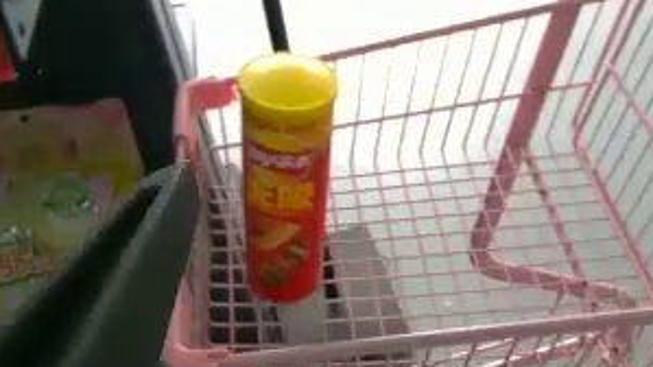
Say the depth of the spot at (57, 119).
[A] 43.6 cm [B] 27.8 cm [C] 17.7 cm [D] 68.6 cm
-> [D]
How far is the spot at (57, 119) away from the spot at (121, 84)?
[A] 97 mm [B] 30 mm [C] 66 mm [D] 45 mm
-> [C]
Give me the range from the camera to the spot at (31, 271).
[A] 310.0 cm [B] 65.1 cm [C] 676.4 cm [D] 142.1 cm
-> [B]
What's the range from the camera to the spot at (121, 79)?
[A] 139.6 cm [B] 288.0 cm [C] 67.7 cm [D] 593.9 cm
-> [C]
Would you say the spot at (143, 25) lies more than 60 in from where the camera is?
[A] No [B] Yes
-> [A]
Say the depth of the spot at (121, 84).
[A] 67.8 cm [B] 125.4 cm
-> [A]
